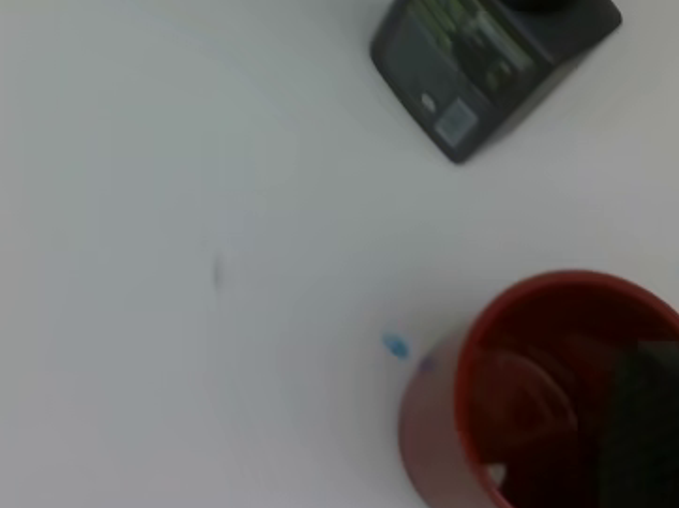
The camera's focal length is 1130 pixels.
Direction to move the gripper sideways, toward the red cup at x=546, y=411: right.
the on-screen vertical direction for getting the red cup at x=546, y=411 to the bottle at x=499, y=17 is up
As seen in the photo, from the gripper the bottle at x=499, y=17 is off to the right.
